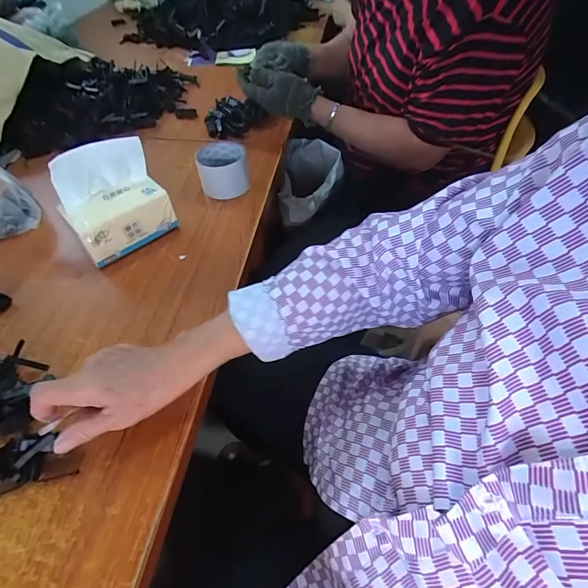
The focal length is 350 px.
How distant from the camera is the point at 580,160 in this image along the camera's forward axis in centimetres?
20.1

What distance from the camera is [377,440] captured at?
1.043ft

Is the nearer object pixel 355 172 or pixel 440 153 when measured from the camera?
pixel 440 153

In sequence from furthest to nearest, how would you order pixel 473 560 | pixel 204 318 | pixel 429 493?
pixel 204 318 > pixel 429 493 > pixel 473 560

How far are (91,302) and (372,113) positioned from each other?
1.822ft

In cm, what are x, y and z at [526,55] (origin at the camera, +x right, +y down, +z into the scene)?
(35.2, -36.2, 53.2)

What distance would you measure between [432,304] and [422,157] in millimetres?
414

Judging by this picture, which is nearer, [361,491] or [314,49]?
[361,491]

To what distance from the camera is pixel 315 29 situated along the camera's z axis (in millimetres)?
1175

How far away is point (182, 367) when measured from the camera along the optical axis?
31.6 centimetres

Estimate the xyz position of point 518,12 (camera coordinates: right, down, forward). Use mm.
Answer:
(302, -378, 472)

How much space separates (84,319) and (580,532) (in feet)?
1.64

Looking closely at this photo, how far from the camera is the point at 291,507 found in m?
0.47

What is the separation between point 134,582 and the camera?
0.28 m

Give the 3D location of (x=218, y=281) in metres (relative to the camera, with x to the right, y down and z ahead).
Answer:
(-0.105, -0.017, 0.485)

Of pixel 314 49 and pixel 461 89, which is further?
pixel 314 49

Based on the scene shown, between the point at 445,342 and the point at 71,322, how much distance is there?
1.442 ft

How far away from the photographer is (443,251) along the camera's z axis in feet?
0.94

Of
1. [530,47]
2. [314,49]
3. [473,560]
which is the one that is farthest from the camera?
[314,49]

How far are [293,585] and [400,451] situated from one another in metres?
0.19

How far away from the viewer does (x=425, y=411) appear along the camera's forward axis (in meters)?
0.29

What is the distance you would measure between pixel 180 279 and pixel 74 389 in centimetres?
21.8

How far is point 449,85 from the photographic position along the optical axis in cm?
53.2
